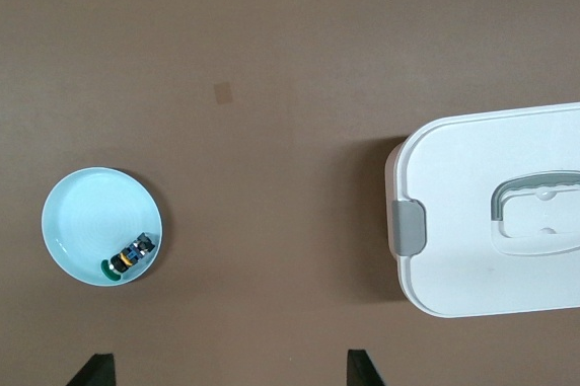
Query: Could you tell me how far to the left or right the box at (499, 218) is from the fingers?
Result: Roughly 11.0 in to the right for the box at (499, 218).
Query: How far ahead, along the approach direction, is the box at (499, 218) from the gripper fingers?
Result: 11.0 in forward.
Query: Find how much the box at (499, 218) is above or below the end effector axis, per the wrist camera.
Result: Approximately 1.2 in up.
